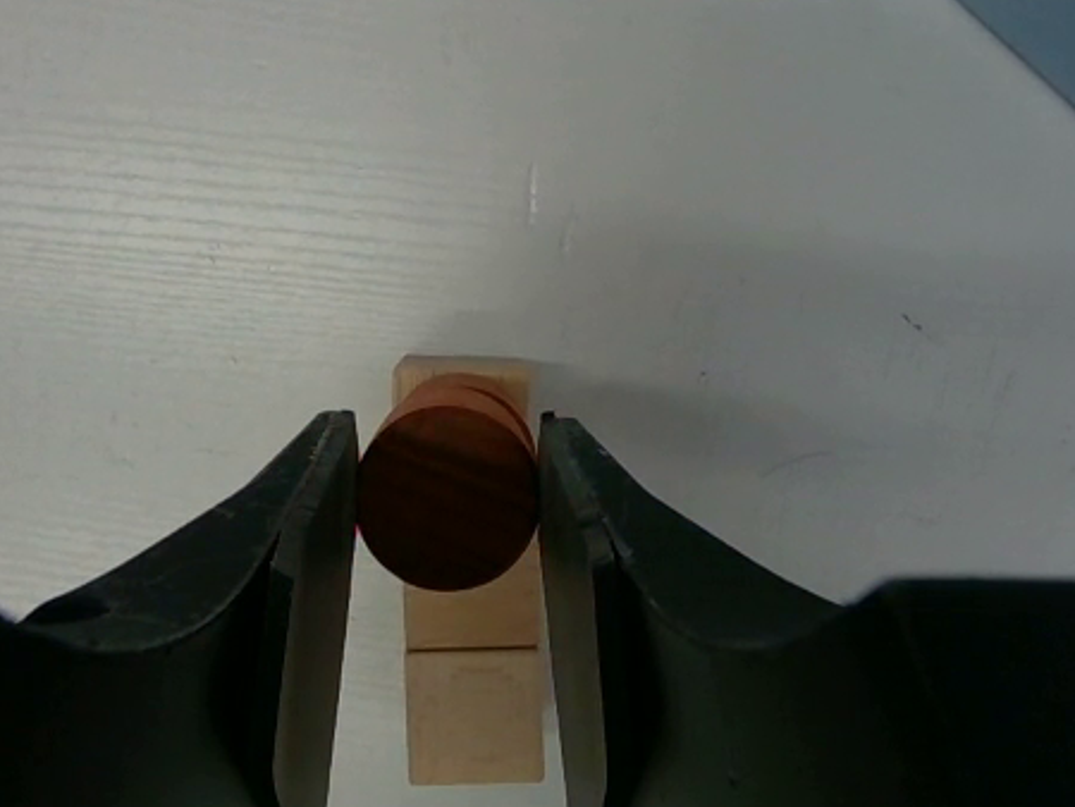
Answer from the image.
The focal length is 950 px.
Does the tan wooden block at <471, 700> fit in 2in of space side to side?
Yes.
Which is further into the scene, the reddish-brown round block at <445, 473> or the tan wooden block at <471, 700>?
Of the reddish-brown round block at <445, 473> and the tan wooden block at <471, 700>, the one with the larger depth is the tan wooden block.
